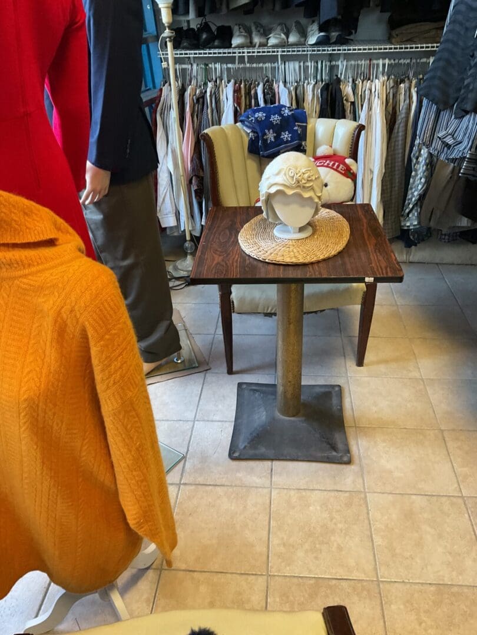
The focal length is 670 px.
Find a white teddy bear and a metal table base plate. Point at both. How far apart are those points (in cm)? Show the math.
White teddy bear: pixel (335, 175), depth ≈ 270.1 cm
Metal table base plate: pixel (289, 430), depth ≈ 261.2 cm
Offset in the image plane ≈ 102.7 cm
Depth offset = 270.1 − 261.2 = 8.9 cm
Straight-line distance = √(offset in the image plane² + depth offset²) = √(102.7² + 8.9²) = 103.1 cm
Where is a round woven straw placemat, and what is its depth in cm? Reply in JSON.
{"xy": [300, 248], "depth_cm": 220.5}
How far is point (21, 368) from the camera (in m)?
1.444
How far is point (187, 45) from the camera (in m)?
3.498
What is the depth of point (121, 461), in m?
1.536
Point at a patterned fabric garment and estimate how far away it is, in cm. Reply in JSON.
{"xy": [396, 169], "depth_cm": 349.4}
